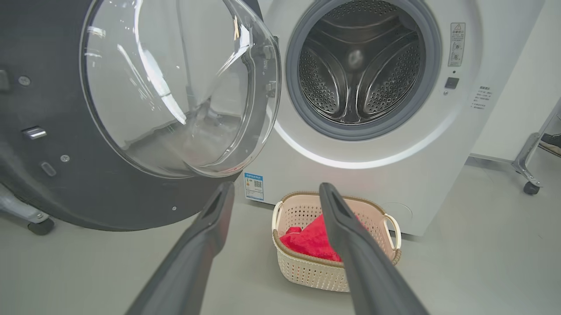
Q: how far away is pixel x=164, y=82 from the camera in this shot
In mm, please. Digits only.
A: 230
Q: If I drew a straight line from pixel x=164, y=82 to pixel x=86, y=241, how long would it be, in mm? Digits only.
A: 491
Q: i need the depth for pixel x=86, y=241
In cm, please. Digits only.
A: 47.9
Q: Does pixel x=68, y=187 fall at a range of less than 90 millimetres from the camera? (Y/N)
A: N
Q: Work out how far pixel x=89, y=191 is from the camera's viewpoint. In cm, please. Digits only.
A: 21.9
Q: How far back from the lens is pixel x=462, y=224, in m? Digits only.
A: 0.760
